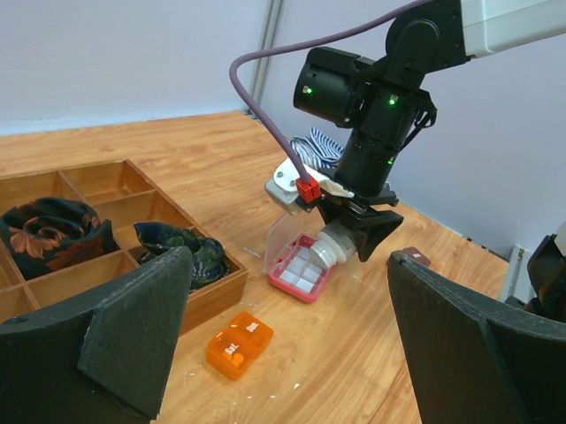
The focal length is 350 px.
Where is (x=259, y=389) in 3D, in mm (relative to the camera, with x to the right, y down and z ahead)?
(-26, 157, 309)

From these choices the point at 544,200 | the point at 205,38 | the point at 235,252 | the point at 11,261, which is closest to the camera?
the point at 11,261

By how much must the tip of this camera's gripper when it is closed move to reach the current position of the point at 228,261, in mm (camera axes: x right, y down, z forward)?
(-63, 30, 219)

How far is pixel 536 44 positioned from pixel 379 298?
0.521 metres

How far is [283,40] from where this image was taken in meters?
0.869

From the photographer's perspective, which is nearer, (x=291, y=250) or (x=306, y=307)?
(x=306, y=307)

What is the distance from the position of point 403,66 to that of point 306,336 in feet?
0.945

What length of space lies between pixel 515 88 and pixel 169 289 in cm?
71.9

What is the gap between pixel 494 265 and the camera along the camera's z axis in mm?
603

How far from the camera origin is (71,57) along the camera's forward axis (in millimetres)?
567

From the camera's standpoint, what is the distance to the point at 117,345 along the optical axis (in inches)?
3.48

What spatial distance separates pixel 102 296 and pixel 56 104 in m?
0.642

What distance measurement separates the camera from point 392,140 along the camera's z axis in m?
0.353

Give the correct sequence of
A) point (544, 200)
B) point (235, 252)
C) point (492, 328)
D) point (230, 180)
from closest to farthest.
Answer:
point (492, 328) → point (235, 252) → point (230, 180) → point (544, 200)

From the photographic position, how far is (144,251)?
0.340 m

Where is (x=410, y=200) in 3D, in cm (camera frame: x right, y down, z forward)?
(28.2, -3.3, 79.5)

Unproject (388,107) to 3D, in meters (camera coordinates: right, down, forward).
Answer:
(0.100, -0.107, 0.342)

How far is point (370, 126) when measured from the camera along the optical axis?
13.95 inches

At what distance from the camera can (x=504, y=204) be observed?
2.245 feet

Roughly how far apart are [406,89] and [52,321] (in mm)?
343

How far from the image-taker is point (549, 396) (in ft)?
0.189

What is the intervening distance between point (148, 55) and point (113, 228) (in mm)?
420

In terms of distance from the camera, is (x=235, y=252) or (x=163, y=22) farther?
(x=163, y=22)

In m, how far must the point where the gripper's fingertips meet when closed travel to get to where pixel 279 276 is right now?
0.283

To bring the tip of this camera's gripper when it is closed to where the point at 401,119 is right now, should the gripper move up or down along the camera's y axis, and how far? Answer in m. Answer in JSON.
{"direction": "up", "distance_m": 0.114}

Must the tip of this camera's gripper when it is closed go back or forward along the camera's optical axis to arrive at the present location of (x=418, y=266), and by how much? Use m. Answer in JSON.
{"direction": "back", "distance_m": 0.030}

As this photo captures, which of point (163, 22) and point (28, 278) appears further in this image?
point (163, 22)
